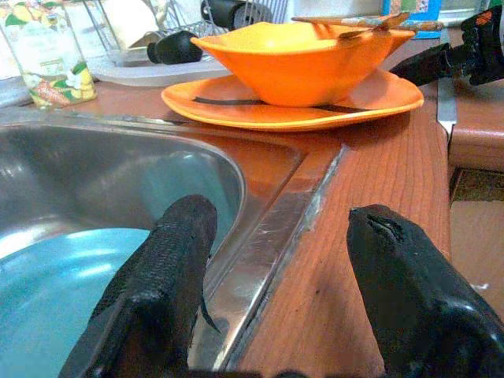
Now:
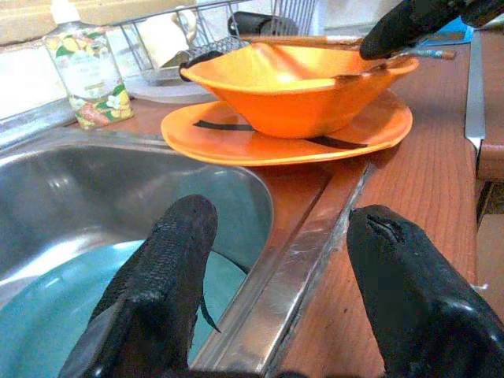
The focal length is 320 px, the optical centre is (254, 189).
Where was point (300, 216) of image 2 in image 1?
[270, 197]
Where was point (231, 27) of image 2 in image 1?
[204, 12]
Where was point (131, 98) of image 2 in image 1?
[95, 79]
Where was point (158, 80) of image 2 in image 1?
[125, 61]
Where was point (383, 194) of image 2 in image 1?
[357, 175]
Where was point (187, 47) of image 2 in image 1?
[156, 28]
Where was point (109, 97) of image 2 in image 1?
[69, 75]
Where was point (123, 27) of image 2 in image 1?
[86, 3]
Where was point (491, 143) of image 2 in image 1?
[462, 128]
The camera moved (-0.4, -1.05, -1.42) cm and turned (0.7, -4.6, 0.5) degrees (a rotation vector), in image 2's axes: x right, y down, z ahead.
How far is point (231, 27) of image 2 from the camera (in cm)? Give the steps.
In image 1: (204, 12)
Lens distortion: small
Corrected for the turn = (204, 12) rotated by (-0.7, 4.6, -0.5) degrees = (229, 19)
Parallax in y = 19 - 27 = -8 px, too small to triangulate
Estimated depth ≈ 64.2 cm
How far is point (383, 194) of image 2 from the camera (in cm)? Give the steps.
In image 1: (357, 175)
Lens distortion: small
Corrected for the turn = (357, 175) rotated by (-0.7, 4.6, -0.5) degrees = (386, 178)
Parallax in y = 178 - 194 = -16 px
Pixels from centre = 178 - 189 = -11 px
Depth = (focal length · move down - pixels from centre · move ahead) / parallax = (320 · (-1.05) - (-11) · (-1.42)) / (-16) = (-336 - 15.62) / (-16) = -351.62 / (-16) = 22.0 cm
